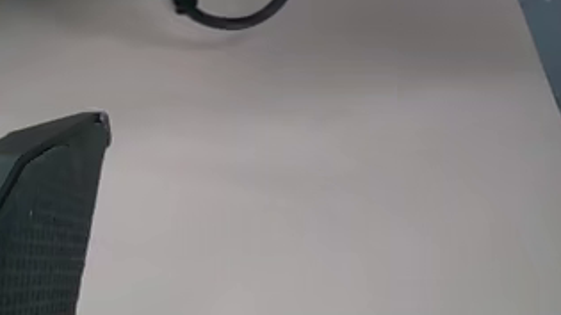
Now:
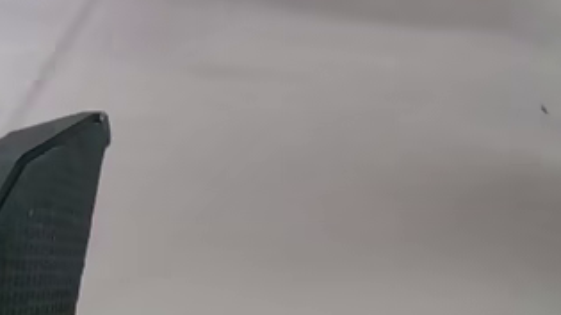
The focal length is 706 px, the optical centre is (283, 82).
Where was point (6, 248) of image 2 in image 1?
on the gripper
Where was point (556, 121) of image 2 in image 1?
out of view
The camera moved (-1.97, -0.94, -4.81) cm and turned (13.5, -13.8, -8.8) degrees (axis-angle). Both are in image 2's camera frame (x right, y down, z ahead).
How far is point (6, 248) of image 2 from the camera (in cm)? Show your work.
In image 1: it moves with the camera, so can't triangulate
Depth ≈ 6.9 cm
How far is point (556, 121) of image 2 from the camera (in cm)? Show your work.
In image 1: out of view, so can't triangulate
Depth ≈ 42.8 cm
